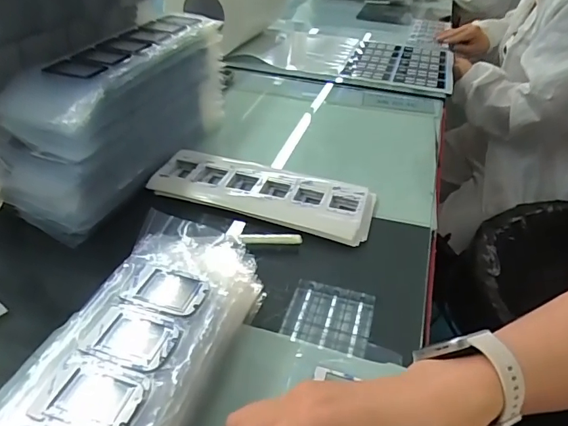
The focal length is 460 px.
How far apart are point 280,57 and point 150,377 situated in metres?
0.91

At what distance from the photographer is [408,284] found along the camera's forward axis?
60.8 centimetres

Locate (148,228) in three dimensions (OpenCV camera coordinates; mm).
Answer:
(-103, 11, 349)

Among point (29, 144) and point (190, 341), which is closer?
point (190, 341)

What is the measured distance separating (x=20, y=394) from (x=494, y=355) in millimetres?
258

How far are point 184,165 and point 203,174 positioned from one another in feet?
0.11

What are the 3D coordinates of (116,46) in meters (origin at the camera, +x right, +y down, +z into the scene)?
(-0.177, -0.175, 0.480)

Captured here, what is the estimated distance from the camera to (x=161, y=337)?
0.904 feet

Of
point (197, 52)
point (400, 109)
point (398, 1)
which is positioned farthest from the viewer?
point (398, 1)

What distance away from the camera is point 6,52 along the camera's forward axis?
16.17 inches

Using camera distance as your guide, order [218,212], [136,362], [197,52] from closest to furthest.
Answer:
[136,362] < [218,212] < [197,52]

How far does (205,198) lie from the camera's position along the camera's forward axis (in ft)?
1.60

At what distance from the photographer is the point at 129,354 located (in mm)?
267

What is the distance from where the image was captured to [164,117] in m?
0.53

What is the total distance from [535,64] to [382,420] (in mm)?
893

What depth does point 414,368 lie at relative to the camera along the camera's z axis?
0.27 m

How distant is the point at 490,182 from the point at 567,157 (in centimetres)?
15.1

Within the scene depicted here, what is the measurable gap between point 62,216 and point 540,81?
0.85m

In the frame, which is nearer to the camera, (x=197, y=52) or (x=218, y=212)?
(x=218, y=212)

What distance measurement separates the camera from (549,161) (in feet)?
3.09

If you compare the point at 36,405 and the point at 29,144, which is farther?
the point at 29,144

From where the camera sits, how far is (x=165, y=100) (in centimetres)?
53.0

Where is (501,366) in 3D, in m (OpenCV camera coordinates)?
(0.121, 0.086, 0.260)
